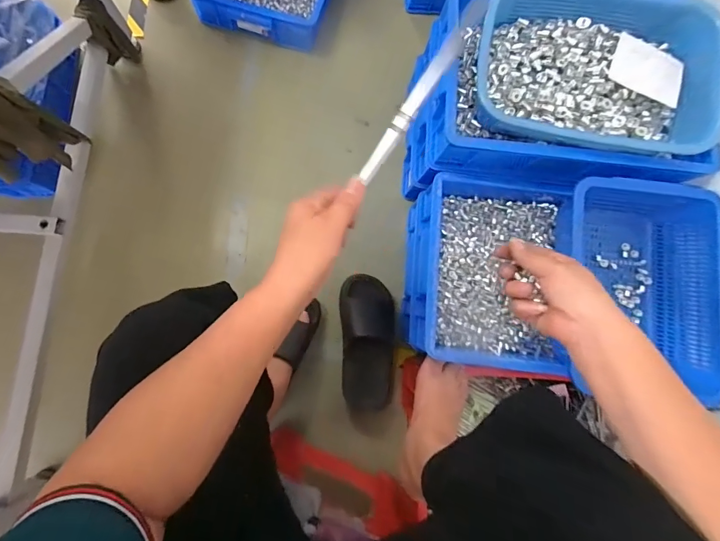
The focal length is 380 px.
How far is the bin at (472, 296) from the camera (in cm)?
68.0
